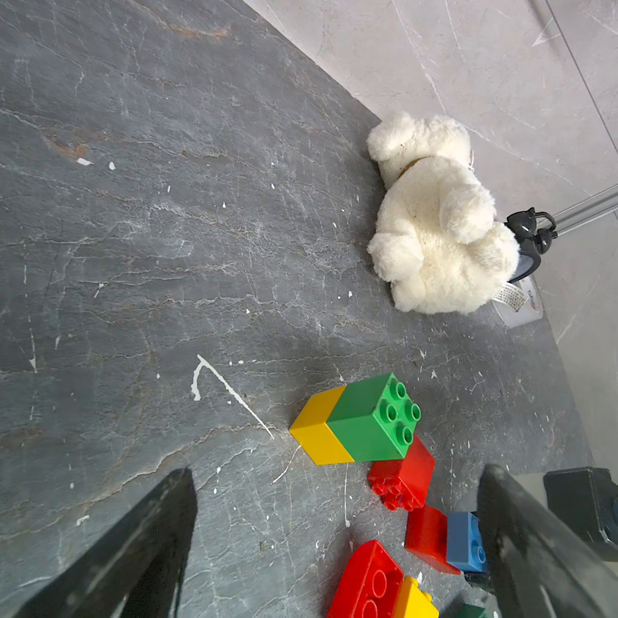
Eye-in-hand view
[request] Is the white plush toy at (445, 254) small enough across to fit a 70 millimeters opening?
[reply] no
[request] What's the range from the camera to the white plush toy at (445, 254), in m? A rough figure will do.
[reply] It's roughly 0.35 meters from the lens.
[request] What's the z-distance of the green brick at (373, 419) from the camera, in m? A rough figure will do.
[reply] That's 0.19 meters.
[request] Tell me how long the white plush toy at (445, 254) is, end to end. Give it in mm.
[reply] Looks like 226 millimeters.
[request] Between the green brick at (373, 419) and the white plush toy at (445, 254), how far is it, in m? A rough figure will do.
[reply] Straight line: 0.21 meters.
